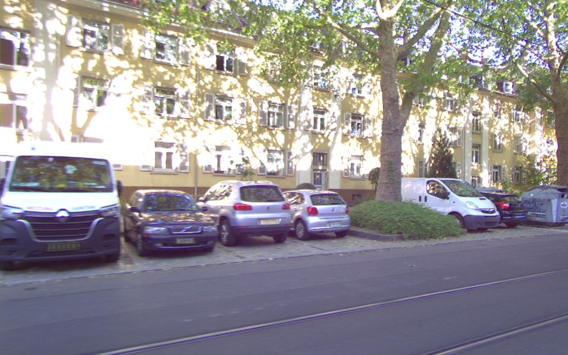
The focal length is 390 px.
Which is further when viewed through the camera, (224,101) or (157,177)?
(224,101)

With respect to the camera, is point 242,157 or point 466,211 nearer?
point 466,211

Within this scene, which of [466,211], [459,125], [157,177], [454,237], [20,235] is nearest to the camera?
[20,235]

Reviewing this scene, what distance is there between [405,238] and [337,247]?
2.79 metres

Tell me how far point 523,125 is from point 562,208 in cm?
2641

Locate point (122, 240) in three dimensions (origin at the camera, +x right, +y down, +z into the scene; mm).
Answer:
(-4273, 1617, 10330)

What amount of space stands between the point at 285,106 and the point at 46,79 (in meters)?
13.1

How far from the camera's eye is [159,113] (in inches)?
842

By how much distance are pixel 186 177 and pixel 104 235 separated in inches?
590

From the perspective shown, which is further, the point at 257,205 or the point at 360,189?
the point at 360,189

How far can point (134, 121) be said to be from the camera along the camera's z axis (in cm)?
2079

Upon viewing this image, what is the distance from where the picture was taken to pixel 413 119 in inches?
1224

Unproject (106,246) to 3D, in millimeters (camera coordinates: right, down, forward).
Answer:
(-3267, 1233, 7165)

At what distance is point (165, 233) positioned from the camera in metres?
8.07

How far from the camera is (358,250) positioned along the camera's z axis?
31.7 ft

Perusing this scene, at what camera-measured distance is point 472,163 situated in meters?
34.7

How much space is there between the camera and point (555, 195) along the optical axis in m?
16.2

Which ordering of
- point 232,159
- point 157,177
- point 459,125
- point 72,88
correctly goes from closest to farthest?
point 72,88
point 157,177
point 232,159
point 459,125

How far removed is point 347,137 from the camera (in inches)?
1094

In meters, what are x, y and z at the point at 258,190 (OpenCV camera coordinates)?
(-0.66, 0.34, 10.10)

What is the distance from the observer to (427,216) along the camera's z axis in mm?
12207

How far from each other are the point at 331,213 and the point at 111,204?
20.3 feet

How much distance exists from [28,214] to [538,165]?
40921 mm
